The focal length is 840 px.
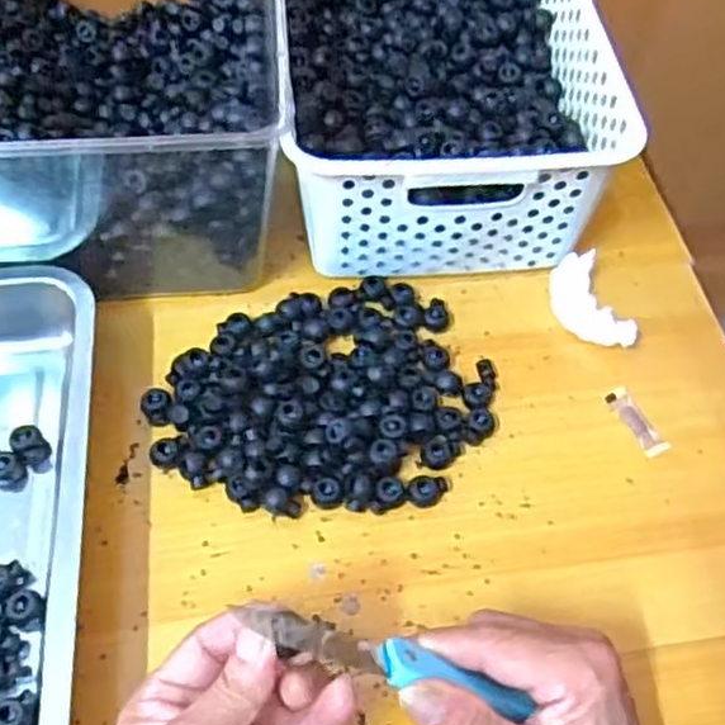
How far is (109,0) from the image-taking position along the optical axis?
0.682m

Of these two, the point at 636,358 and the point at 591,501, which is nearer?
the point at 591,501

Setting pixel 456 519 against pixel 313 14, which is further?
pixel 313 14

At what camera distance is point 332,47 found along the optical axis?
58.2 centimetres

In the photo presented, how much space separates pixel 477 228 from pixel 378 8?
0.711 feet

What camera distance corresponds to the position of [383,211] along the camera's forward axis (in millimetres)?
490

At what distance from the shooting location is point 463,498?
468 mm

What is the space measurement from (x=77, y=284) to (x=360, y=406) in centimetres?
17.6

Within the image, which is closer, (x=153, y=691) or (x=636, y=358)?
(x=153, y=691)

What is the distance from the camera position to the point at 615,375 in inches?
20.49

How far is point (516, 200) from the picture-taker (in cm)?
49.7

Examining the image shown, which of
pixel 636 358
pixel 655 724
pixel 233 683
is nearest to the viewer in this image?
pixel 233 683

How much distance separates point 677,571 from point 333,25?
1.391ft

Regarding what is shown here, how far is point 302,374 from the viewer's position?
1.588 ft

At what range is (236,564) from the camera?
0.443m

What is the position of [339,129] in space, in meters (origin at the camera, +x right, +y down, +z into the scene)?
(-0.015, -0.149, 0.538)

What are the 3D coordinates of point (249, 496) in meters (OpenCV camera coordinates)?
(-0.062, 0.073, 0.455)

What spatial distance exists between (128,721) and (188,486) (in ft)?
0.488

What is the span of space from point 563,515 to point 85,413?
0.265 meters

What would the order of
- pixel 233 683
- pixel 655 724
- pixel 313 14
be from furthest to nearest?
pixel 313 14 > pixel 655 724 > pixel 233 683

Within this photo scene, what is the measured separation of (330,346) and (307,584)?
148 millimetres

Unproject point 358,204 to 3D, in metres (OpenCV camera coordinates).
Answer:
(-0.003, -0.091, 0.485)

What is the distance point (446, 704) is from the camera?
328mm
